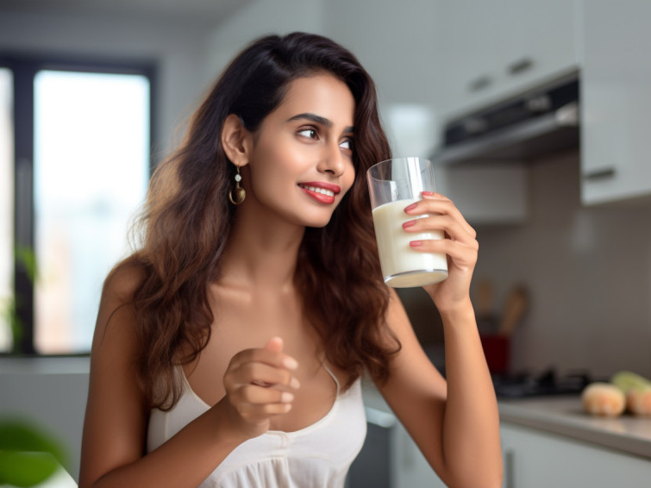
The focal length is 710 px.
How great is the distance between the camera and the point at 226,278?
4.74 feet

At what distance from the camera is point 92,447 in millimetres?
1170

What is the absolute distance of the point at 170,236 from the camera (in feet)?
4.48

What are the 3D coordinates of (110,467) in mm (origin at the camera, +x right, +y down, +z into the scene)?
(-345, 359, 1147)

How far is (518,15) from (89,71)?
2887 mm

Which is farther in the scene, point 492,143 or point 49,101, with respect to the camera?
point 49,101

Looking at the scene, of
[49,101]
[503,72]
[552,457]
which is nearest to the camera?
[552,457]

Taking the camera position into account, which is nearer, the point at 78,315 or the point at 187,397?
the point at 187,397

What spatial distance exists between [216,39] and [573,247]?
2.62 metres

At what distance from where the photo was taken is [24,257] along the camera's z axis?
3.41m

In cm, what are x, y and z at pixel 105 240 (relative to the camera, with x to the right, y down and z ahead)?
(-132, -2, 428)

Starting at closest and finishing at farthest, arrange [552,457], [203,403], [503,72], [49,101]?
[203,403], [552,457], [503,72], [49,101]

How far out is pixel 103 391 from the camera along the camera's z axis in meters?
1.21

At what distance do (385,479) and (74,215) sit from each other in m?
2.63

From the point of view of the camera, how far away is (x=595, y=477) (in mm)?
1565

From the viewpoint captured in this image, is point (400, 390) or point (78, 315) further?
point (78, 315)

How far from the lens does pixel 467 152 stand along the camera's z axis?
2565mm

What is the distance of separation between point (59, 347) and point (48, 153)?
1147 mm

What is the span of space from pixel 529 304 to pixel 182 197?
1.93m

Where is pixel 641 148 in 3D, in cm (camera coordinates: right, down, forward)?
(80, -24, 179)

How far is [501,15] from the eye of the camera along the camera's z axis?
238 cm

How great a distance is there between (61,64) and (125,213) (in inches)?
37.5

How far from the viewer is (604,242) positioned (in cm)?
244
